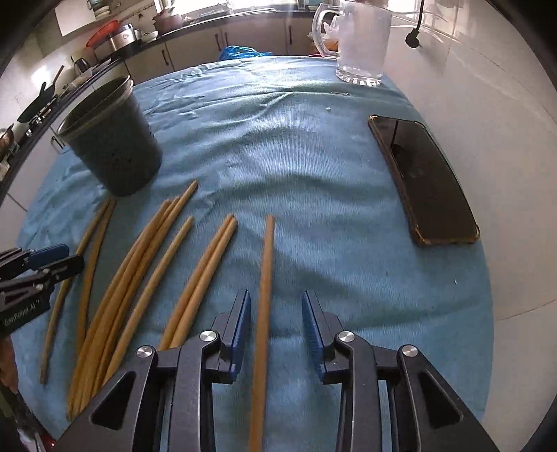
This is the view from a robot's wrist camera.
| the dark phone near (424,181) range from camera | 15 cm |
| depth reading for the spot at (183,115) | 23 cm |
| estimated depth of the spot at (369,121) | 20 cm |
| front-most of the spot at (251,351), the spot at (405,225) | the spot at (251,351) |
